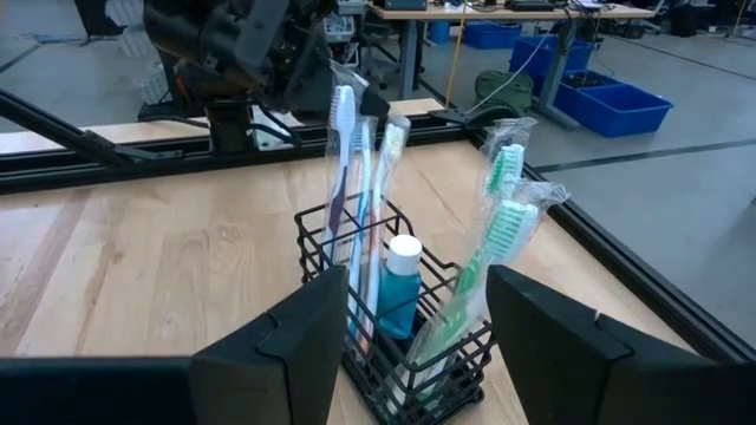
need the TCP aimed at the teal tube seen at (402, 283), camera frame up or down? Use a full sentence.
Aiming the end effector at the teal tube seen at (402, 283) requires, in the camera image, a move down.
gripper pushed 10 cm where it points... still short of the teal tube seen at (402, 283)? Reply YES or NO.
YES
